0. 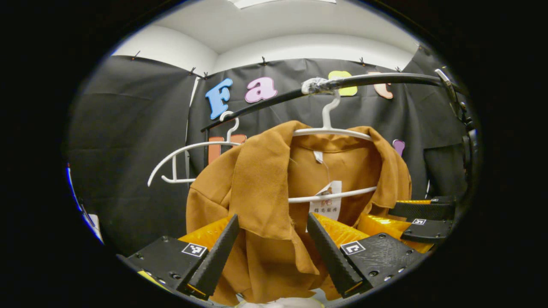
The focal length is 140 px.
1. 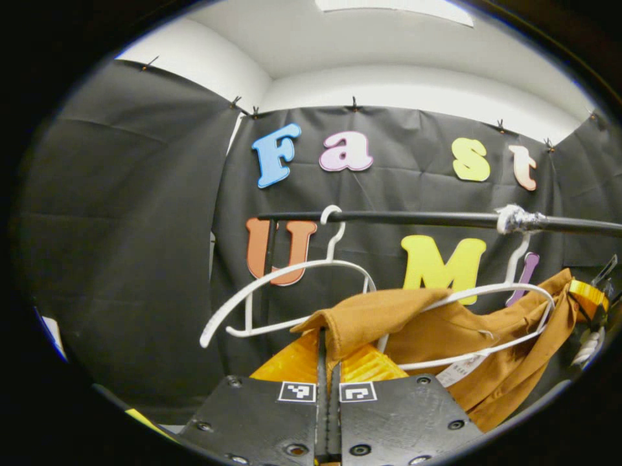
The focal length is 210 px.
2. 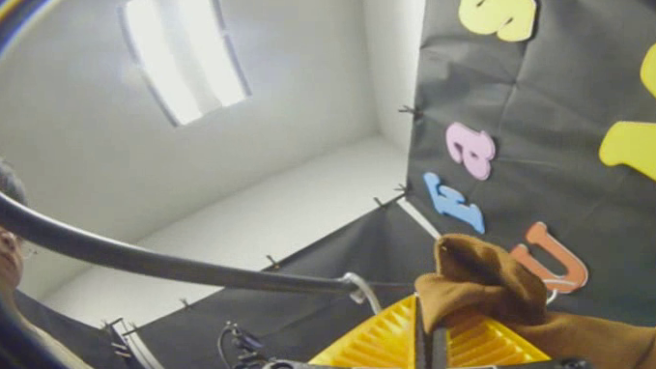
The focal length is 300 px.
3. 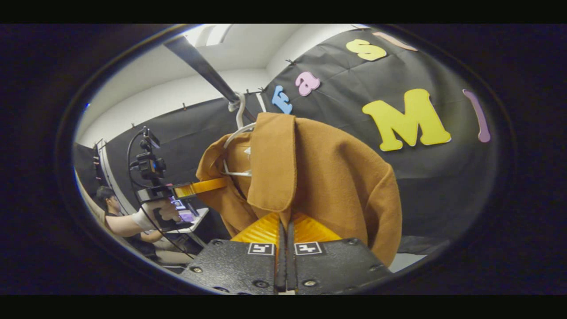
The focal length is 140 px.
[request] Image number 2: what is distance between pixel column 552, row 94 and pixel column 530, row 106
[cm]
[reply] 7.4
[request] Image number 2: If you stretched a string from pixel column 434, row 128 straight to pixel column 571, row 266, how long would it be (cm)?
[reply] 62.5
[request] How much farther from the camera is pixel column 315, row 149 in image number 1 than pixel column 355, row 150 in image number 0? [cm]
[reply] 63.9
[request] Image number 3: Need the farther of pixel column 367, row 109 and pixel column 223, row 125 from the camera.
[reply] pixel column 223, row 125
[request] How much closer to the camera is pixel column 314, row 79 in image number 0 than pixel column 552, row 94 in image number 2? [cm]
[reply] 27.4
